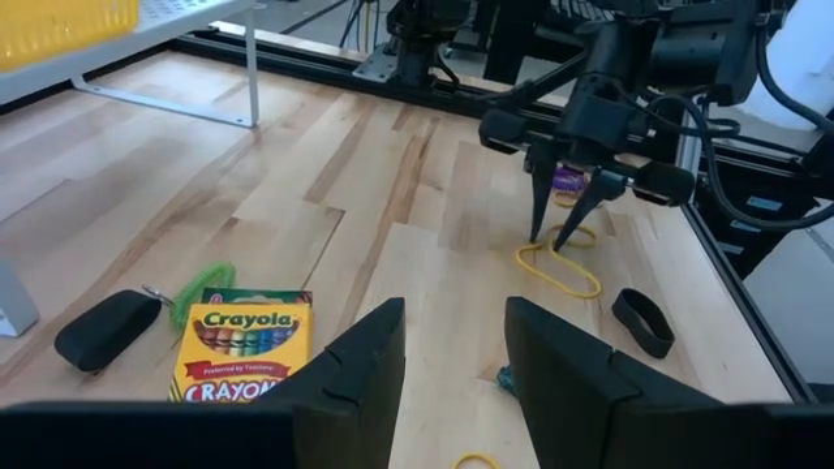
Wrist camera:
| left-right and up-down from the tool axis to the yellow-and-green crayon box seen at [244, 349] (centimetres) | 11.3 left, 8.8 down |
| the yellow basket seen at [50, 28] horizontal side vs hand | left |
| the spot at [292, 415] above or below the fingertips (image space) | below |
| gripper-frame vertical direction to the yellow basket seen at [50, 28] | up |
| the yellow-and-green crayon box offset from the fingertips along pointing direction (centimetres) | 11.0 |
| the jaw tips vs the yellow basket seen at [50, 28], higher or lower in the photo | lower |
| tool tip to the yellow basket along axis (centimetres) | 14.3 |
